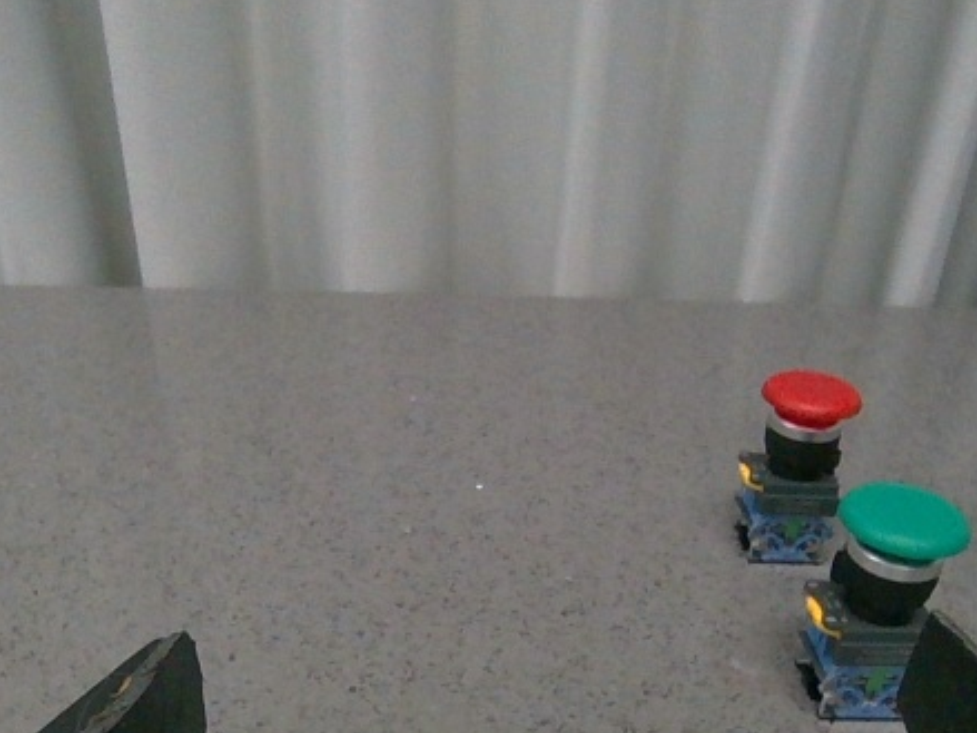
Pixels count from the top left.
The green-capped push-button at (906,522) sits toward which compass direction, east or west, if this photo was taken with the camera level and looking south?
west

To move the red-capped push-button at (811,399) to the centre of the picture, should it be slid left or right?
left

Suppose the wrist-camera picture is spun 180 degrees. Of the red-capped push-button at (811,399) or the green-capped push-button at (906,522), which ends up closer to the image's top?
the green-capped push-button

